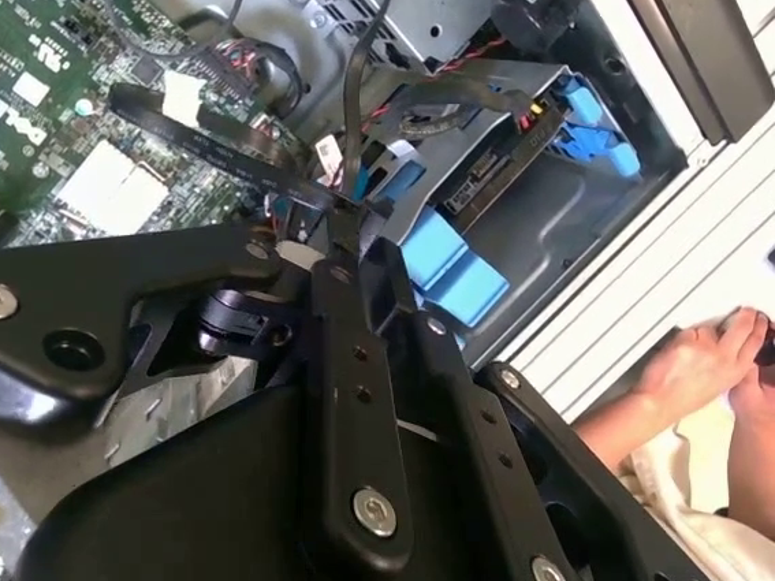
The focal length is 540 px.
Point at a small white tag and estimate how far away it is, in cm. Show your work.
Position in the image: (183, 88)
Edge pixels: (164, 95), (201, 103)
Size in the image = sqrt((201 - 164)**2 + (103 - 95)**2) = 38 px
True size ~ 1.3 cm
Distance from the camera = focal length * true size / size in the image = 540 * 1.3 / 38 = 18.5 cm
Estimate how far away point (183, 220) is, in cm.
32.0
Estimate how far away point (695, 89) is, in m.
0.201
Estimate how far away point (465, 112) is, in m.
0.223
